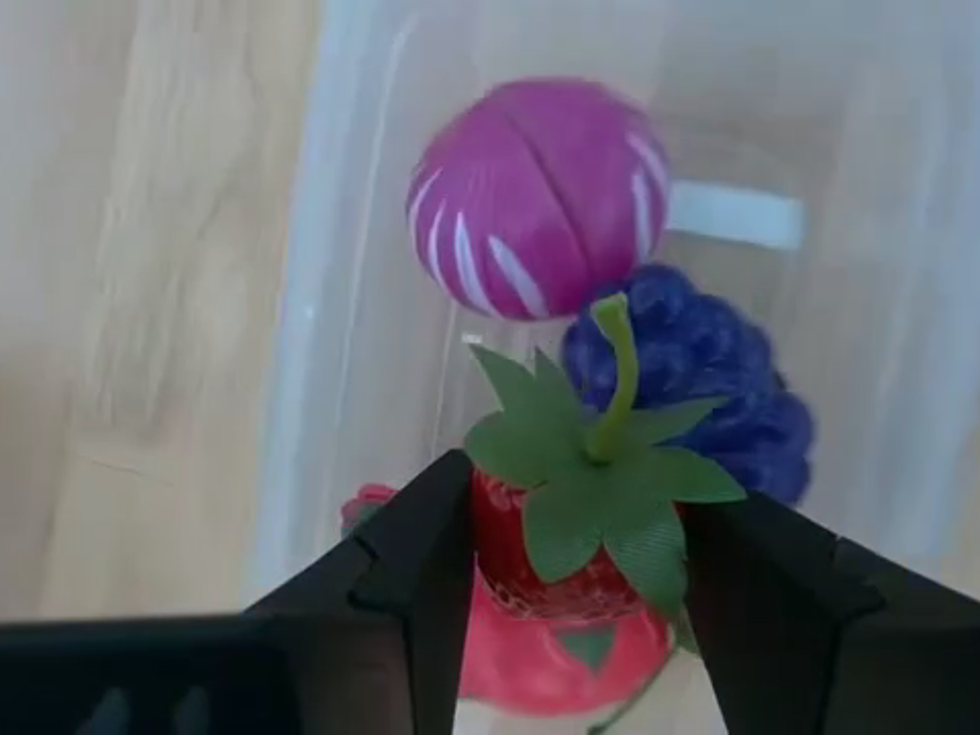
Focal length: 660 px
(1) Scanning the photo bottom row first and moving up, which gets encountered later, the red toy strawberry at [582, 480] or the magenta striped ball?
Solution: the magenta striped ball
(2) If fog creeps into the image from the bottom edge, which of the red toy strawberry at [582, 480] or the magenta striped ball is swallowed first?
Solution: the red toy strawberry
